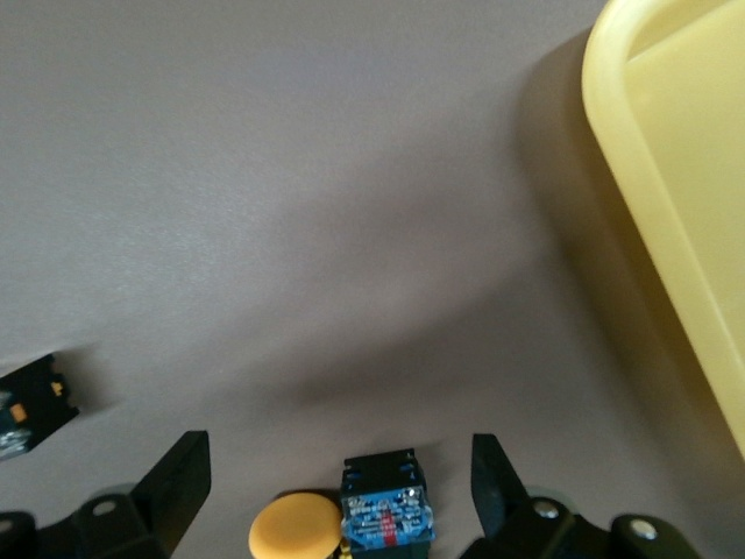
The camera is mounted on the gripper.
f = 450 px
The camera is staying still. Which way should the yellow tray at <664, 70> move so it's centred from side to side in the photo? Answer: left
Someone wants to drag the yellow tray at <664, 70> to the yellow button at <298, 526>. Do they drag it right or left in the picture? Answer: left
Would the gripper fingertips be able to reach the blue terminal block at <387, 524> by moving at most 0.08 meters in a straight line? True or false? Answer: true
To reach the blue terminal block at <387, 524>, which vertical direction in the picture must the yellow tray at <664, 70> travel? Answer: down
